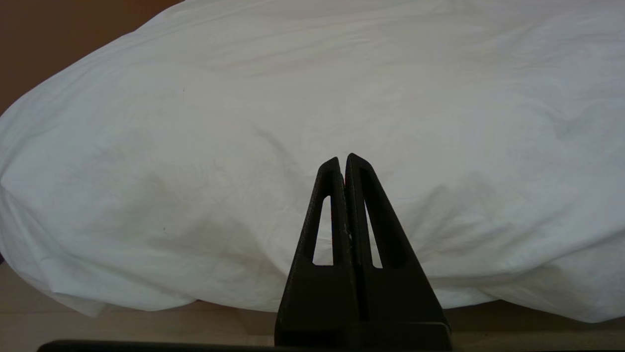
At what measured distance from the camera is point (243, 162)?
14.07 inches

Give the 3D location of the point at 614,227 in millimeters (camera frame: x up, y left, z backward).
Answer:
(-52, -309, -325)

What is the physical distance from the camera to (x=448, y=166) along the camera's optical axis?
1.109 feet

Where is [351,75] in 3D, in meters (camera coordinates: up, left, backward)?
(0.130, -0.051, -0.422)

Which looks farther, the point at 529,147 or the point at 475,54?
the point at 475,54

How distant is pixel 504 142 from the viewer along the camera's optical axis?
13.55 inches

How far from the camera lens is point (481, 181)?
33.3 cm

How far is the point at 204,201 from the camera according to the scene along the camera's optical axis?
35.6 cm

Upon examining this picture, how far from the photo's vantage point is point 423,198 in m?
0.334

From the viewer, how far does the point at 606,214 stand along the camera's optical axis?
1.077ft

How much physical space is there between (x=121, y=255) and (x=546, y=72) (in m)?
0.559

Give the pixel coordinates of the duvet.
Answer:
(244, 146)

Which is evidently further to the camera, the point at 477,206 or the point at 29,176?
the point at 29,176

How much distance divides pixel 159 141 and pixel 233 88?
10.8cm

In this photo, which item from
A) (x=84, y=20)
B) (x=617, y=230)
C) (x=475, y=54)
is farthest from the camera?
(x=84, y=20)

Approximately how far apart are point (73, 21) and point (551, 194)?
72.90 inches

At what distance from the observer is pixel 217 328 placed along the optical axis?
81.4cm

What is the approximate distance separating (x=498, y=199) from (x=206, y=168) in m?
0.314
